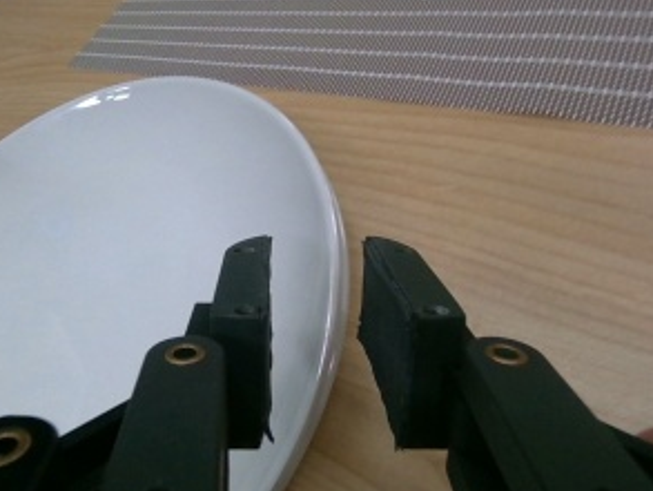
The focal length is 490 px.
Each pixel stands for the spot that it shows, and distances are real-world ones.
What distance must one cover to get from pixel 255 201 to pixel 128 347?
6.8 cm

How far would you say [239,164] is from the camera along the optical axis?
172 millimetres

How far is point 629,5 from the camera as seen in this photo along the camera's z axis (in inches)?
7.11

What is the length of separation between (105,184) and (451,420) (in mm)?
171

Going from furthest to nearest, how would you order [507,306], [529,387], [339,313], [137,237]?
[137,237]
[507,306]
[339,313]
[529,387]

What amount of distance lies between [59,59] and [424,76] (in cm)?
24.0

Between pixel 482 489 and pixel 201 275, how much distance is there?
0.399ft

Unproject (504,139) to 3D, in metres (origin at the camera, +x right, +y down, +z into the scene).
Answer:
(0.059, -0.035, 0.167)

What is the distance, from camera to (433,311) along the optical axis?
0.249 feet

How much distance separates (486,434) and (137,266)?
148mm

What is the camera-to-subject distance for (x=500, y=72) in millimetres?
182

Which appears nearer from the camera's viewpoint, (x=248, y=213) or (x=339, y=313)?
(x=339, y=313)

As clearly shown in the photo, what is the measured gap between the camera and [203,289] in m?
0.165

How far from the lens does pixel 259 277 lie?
3.29 inches

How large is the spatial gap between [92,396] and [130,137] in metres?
0.103

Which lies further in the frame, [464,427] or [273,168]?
[273,168]

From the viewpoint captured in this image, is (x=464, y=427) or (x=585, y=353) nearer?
(x=464, y=427)

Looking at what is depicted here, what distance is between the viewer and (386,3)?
0.222m

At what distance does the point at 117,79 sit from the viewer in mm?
260

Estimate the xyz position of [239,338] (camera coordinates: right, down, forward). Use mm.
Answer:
(-13, 14, 73)

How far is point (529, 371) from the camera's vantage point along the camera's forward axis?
69 mm

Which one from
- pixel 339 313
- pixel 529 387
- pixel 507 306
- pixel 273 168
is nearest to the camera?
pixel 529 387

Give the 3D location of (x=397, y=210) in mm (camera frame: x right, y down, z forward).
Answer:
(23, -12, 165)
